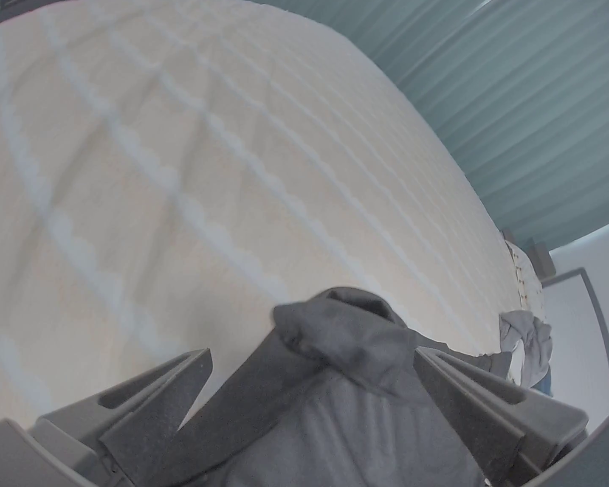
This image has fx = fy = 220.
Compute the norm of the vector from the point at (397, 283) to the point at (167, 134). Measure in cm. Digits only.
27.7
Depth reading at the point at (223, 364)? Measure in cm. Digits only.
12.1
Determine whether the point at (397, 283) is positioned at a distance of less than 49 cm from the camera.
yes
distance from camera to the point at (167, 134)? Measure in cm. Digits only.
15.5
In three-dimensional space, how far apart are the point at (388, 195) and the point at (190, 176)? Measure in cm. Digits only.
26.7
